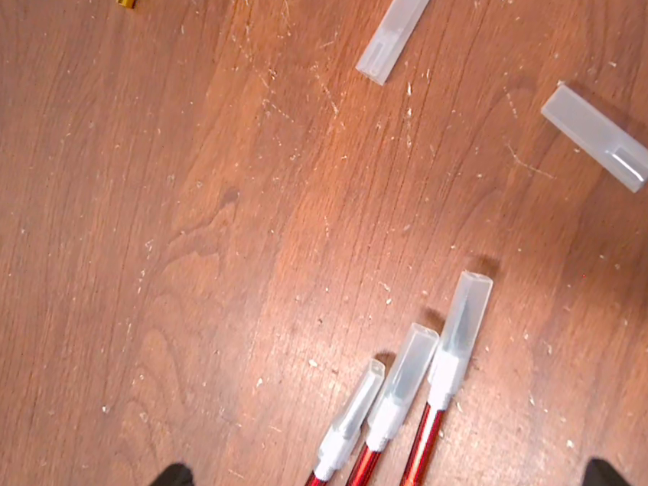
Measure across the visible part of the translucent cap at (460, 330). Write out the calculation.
Real span ≈ 4.9 cm
Opposite edges: (435, 409), (479, 274)
Span in the image = √((479 − 435)² + (409 − 274)²) = 142 px
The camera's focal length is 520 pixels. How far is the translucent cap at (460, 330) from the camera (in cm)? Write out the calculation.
Depth = focal length × real span / span in the image = 520 × 4.9 / 142 = 17.9 cm
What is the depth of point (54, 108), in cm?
27.3
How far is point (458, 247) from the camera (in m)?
0.194
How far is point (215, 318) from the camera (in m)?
0.235
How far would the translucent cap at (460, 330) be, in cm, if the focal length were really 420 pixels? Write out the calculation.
Depth = focal length × real span / span in the image = 420 × 4.9 / 142 = 14.5 cm
